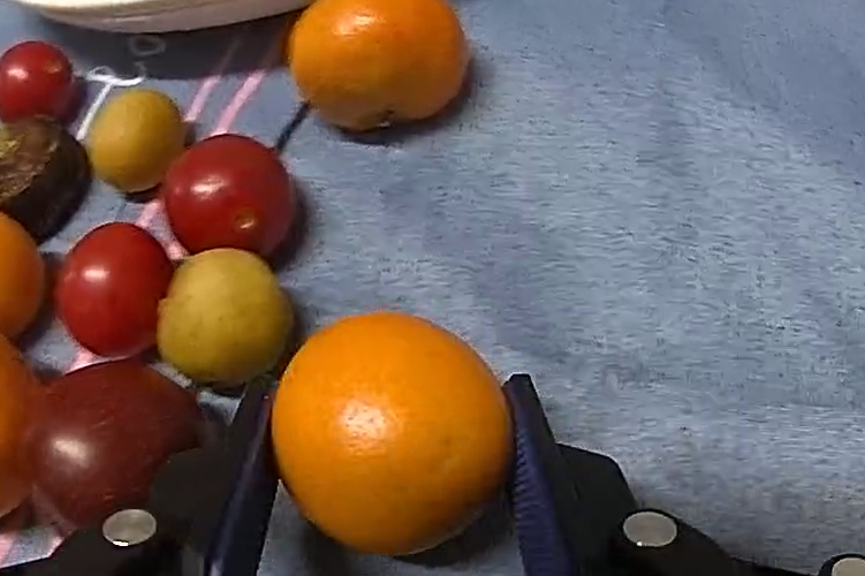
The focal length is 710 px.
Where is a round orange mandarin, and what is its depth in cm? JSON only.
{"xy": [392, 431], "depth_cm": 9.5}
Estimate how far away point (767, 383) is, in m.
0.120
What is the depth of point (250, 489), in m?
0.090
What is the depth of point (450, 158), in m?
0.169
